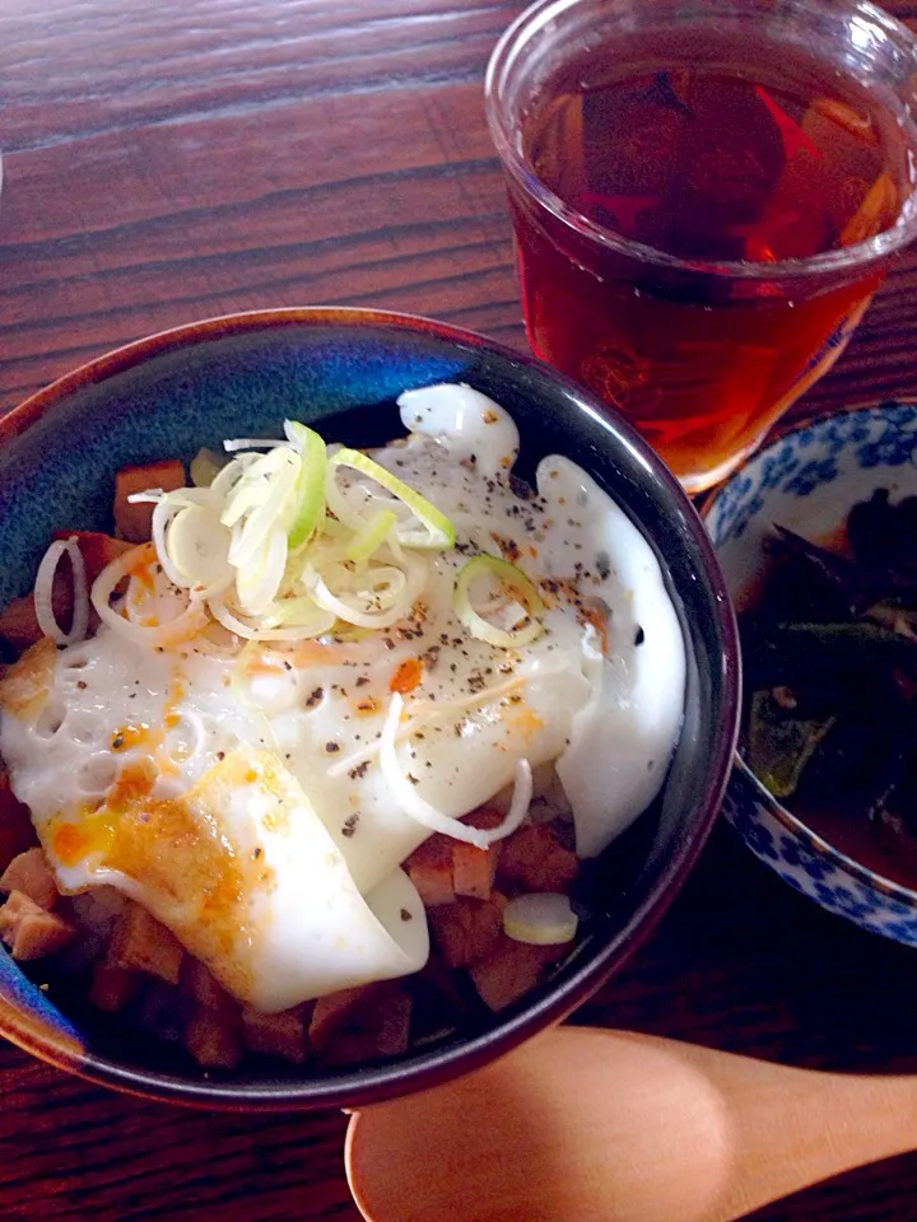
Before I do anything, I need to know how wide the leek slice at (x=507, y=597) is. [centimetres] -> 1.8 cm
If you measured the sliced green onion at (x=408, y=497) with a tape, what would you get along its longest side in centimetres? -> 2.6 cm
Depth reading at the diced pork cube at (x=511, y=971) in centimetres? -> 24.1 cm
